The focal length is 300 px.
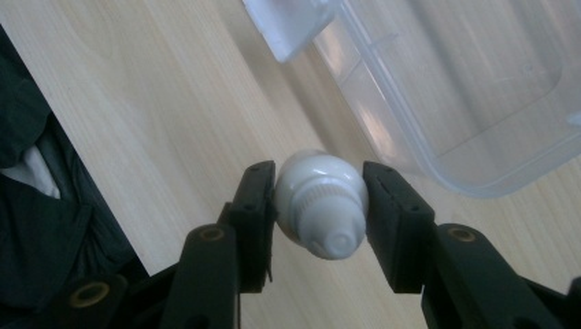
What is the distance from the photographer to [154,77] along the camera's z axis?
246 millimetres

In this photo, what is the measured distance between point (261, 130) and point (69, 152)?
0.250m

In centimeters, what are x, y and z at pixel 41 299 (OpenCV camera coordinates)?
(-29.0, 15.8, 34.6)

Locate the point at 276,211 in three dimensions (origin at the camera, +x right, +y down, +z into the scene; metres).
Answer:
(-0.004, 0.015, 0.093)

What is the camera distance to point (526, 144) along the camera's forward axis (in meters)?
0.251

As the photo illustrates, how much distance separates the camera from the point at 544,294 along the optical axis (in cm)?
6.1

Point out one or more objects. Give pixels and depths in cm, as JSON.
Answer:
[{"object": "small white capped tube", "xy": [322, 209], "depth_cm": 7.6}]

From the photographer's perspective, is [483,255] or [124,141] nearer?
[483,255]

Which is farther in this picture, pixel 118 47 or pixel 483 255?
pixel 118 47

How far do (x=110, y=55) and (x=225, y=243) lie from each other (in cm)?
24.8

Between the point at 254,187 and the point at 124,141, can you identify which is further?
the point at 124,141

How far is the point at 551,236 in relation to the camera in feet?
0.840

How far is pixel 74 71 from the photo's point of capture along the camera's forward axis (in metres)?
0.245

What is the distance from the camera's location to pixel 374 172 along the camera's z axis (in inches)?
3.80

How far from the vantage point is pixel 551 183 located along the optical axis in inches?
9.93

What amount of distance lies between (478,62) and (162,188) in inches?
11.22

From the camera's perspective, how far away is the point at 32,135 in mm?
322

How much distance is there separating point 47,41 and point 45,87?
0.037 meters
